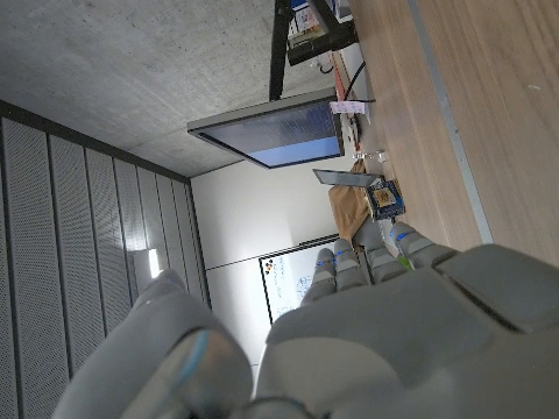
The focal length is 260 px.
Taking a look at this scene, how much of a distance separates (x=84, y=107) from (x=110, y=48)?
18.25 inches

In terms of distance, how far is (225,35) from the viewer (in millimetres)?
1264

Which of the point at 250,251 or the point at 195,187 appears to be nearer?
the point at 250,251

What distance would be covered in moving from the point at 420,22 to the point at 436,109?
81 millimetres

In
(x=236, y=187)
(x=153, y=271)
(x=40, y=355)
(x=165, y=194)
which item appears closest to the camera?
(x=40, y=355)

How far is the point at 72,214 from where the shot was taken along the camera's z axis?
1.525 metres

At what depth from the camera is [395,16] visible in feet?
1.084

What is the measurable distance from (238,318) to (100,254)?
4.156ft

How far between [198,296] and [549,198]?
248.7 cm

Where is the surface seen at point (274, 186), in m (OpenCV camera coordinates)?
(-0.043, -0.194, 2.473)

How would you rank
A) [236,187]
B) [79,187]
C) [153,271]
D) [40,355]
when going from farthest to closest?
[236,187] → [153,271] → [79,187] → [40,355]

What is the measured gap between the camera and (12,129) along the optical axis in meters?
1.355

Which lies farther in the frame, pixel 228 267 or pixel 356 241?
pixel 228 267

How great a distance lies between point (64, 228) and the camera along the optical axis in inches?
57.53

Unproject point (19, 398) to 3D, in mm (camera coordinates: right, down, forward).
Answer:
(-1083, 729, 1102)

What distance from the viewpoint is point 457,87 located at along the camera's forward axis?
0.224m

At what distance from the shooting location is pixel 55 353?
1.269 metres

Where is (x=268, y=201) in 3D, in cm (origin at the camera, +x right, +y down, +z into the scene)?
(-9.8, -6.1, 246.5)

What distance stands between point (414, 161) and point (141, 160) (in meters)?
2.197

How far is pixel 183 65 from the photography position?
4.506 ft

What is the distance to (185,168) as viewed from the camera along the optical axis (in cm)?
249.6

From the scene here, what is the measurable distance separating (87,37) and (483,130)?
145.7cm

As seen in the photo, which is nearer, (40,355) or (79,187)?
(40,355)
